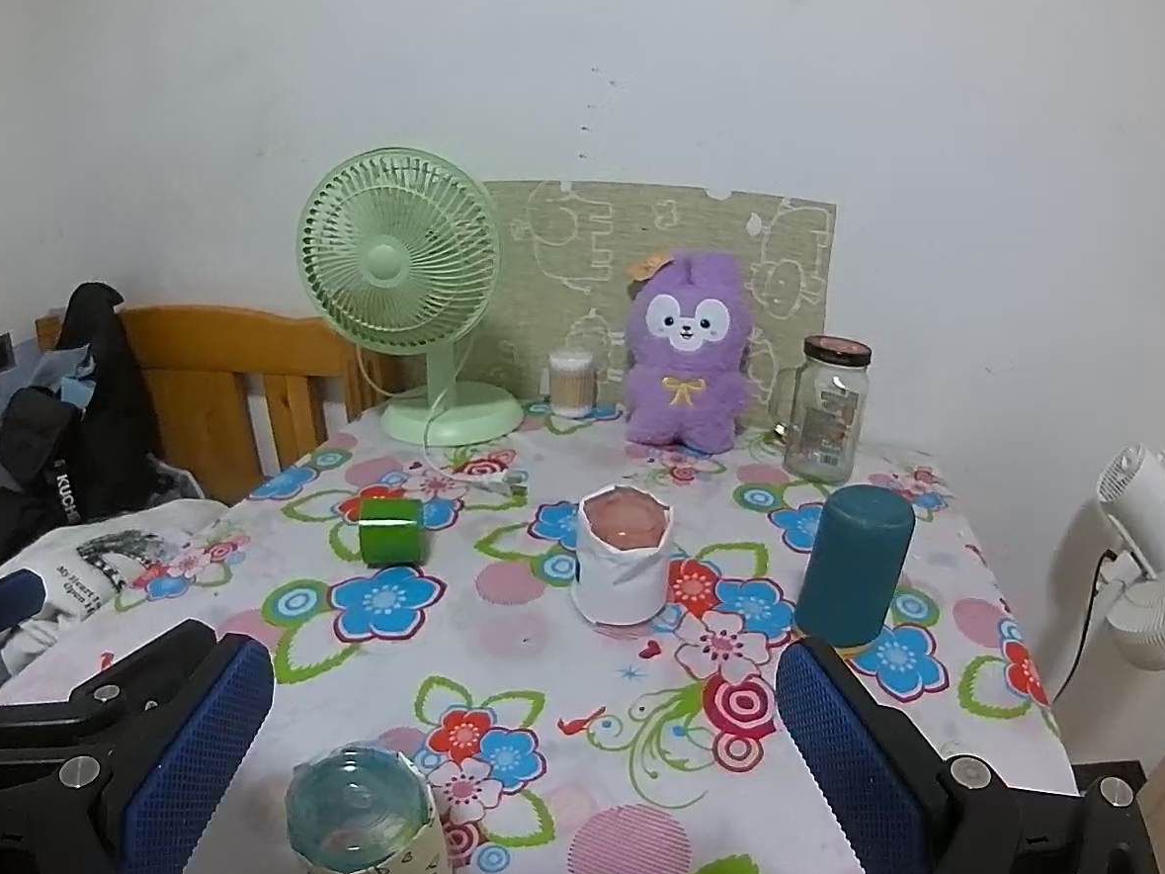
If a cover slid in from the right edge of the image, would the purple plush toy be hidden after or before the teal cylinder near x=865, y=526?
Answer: After.
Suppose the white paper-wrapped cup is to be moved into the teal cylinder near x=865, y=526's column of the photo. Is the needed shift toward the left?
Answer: No.
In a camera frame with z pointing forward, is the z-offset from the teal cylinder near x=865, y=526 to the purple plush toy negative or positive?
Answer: Positive.
